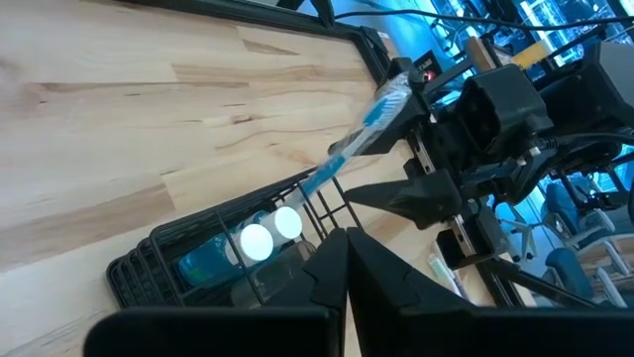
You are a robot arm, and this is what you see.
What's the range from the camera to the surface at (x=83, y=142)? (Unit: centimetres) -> 24.6 cm
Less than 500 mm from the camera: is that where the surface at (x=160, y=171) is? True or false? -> true
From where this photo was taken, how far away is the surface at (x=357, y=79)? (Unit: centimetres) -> 59.0 cm
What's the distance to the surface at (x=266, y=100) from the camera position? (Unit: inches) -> 15.9 in
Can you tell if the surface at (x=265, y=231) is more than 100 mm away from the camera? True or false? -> true
